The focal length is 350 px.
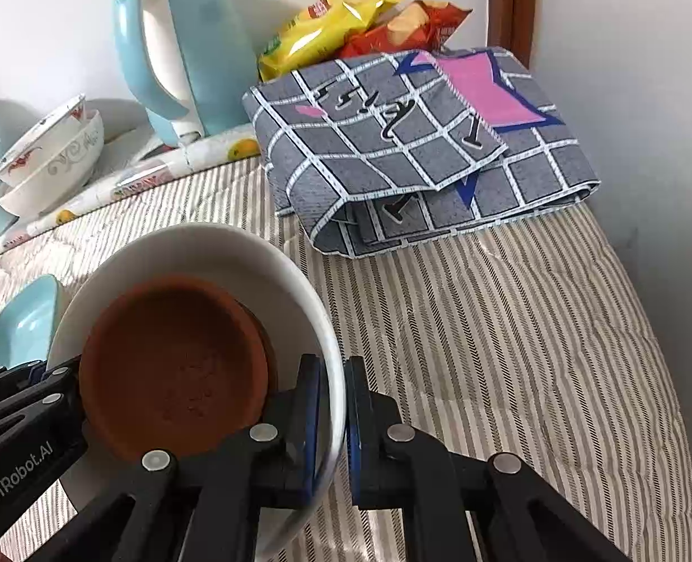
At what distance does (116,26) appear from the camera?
0.182m

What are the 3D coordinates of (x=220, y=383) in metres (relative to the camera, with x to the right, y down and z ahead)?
(-0.046, 0.038, 0.117)

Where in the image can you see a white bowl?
(235, 256)

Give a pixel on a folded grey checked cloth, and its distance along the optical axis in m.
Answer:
[424,144], 0.250 m

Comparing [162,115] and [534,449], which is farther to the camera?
[162,115]

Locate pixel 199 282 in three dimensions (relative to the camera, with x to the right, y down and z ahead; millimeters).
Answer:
(-52, 1, 116)

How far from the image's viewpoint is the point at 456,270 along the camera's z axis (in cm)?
22.9

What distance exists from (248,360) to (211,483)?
0.053 metres

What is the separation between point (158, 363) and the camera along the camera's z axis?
0.116m

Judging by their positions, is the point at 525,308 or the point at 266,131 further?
the point at 266,131

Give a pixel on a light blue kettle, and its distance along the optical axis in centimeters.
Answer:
(180, 52), 24.9 centimeters

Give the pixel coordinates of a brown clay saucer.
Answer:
(178,360)

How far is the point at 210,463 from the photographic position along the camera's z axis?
0.065 meters

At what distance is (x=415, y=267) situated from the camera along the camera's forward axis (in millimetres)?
233

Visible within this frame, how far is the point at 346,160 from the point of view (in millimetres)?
220

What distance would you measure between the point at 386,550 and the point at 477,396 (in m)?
0.102

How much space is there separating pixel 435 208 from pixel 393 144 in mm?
59

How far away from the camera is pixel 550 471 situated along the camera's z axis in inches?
5.95

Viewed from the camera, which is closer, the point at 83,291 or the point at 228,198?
the point at 83,291

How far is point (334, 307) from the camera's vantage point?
0.224 meters

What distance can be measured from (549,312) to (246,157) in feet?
0.975
